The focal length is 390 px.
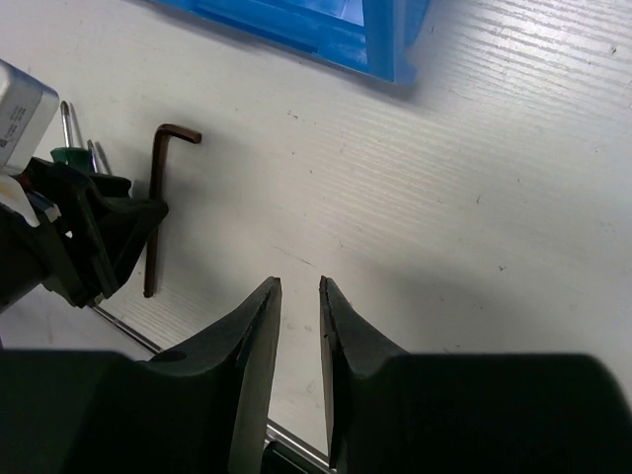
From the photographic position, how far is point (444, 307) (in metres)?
0.238

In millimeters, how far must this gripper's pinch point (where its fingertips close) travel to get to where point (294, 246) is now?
123

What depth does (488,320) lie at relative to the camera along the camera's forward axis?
229 mm

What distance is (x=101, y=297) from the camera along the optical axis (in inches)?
9.99

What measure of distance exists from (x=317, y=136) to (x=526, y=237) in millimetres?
134

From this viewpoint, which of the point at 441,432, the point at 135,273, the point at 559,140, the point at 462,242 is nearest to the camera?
the point at 441,432

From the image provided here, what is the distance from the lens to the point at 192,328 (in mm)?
343

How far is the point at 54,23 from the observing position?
0.307 metres

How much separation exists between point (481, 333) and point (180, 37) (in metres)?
0.277

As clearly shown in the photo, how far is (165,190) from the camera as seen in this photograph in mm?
308

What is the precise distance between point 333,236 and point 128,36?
0.691ft

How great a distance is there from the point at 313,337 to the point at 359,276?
6.5cm

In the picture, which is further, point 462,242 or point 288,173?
point 288,173

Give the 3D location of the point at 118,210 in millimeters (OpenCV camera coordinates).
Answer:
(-126, -20, 244)

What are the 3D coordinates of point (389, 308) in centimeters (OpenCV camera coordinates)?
(4.8, 4.3, 25.4)

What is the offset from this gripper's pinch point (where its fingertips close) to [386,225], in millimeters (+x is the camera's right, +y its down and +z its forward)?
(50, -27, 90)

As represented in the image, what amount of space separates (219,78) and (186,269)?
0.154m

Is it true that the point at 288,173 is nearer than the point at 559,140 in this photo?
No

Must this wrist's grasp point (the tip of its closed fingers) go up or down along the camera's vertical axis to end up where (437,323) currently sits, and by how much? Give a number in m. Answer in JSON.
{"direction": "down", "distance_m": 0.034}

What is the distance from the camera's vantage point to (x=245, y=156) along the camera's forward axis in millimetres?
268

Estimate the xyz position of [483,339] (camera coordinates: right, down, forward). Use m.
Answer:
(0.101, 0.058, 0.234)

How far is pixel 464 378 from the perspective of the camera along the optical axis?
3.3 cm

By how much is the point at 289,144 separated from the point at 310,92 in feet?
0.115

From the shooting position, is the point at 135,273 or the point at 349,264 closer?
the point at 349,264

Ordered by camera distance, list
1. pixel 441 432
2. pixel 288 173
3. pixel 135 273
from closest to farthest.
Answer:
1. pixel 441 432
2. pixel 288 173
3. pixel 135 273

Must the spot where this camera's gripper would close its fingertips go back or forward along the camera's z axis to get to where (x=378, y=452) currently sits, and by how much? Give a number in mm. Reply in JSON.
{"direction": "back", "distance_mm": 96}

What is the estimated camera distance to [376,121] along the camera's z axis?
0.733 feet
